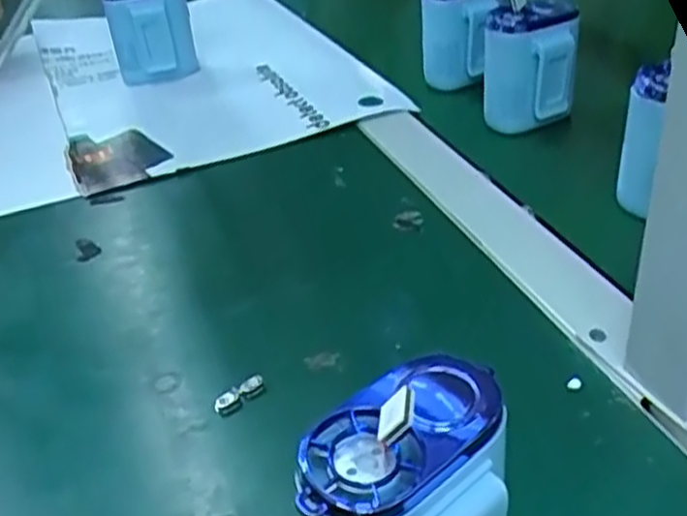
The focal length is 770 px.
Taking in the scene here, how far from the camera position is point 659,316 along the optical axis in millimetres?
305

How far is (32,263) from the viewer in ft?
1.517

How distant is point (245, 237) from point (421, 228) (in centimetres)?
10.5

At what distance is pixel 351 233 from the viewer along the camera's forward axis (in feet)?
1.488

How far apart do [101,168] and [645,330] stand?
402 mm

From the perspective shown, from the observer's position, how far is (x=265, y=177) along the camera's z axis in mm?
513

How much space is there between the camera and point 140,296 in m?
0.418

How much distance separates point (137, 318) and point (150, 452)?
0.307 feet

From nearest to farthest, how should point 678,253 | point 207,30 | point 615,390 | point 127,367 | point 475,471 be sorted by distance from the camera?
point 475,471, point 678,253, point 615,390, point 127,367, point 207,30

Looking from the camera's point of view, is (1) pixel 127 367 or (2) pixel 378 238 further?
(2) pixel 378 238

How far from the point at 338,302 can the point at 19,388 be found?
16.3 centimetres

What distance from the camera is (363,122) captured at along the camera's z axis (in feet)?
1.835

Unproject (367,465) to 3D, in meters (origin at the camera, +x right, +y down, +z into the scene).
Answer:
(0.007, 0.058, 0.216)

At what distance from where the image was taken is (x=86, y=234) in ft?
1.573

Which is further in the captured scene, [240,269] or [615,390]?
[240,269]

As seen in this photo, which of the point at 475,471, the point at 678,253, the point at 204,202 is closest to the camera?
the point at 475,471

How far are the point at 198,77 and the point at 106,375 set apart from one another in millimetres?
376

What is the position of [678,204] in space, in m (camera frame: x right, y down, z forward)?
(0.121, -0.019, 0.275)

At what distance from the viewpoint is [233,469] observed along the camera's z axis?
31.8 centimetres

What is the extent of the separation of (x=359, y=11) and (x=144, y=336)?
1.002 metres

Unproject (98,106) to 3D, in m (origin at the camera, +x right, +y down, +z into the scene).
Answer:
(-0.216, -0.134, 0.679)

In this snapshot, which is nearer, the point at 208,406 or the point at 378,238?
the point at 208,406

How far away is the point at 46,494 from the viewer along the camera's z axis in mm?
325
